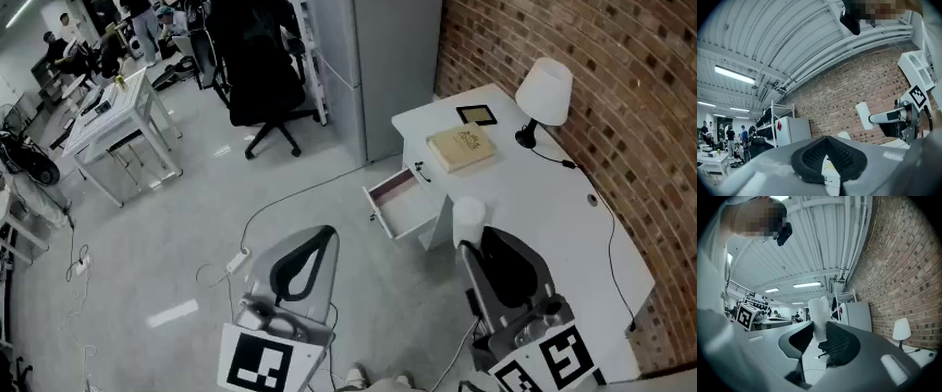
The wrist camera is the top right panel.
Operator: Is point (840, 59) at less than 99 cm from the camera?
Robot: no
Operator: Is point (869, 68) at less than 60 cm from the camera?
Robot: no
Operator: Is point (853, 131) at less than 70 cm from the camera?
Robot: no
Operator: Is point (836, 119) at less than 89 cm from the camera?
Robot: no
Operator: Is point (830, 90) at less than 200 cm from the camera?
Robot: yes
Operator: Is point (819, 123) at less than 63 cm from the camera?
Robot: no
